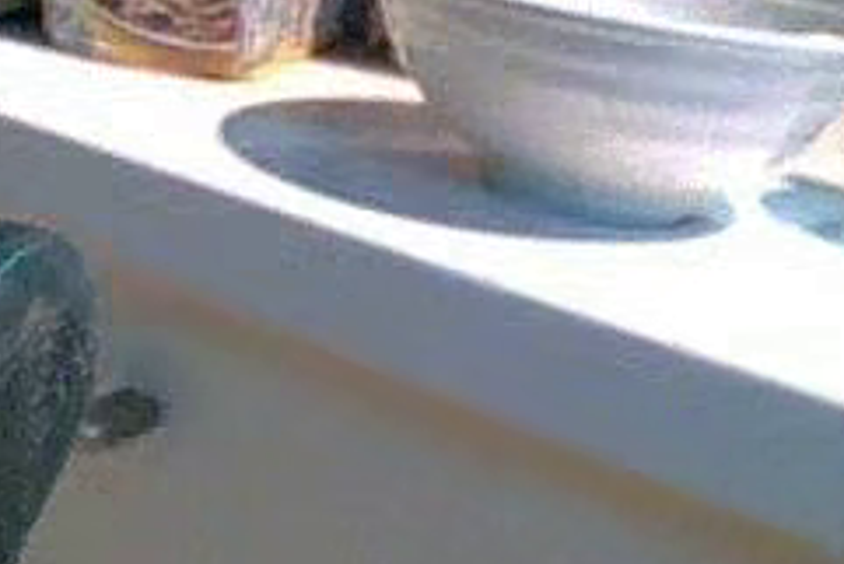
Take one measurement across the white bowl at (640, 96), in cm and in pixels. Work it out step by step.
Real span ≈ 12.5 cm
Edges: (398, 54), (822, 129)
Span in the image = √((822 − 398)² + (129 − 54)²) = 431 px
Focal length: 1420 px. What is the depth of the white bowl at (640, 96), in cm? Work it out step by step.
Distance from the camera = focal length × real span ÷ span in the image = 1420 × 12.5 ÷ 431 = 41.2 cm
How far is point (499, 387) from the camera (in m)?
0.36
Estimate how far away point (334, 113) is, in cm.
51.4
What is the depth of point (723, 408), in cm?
33.0
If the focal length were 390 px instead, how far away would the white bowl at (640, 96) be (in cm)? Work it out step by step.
Distance from the camera = focal length × real span ÷ span in the image = 390 × 12.5 ÷ 431 = 11.3 cm
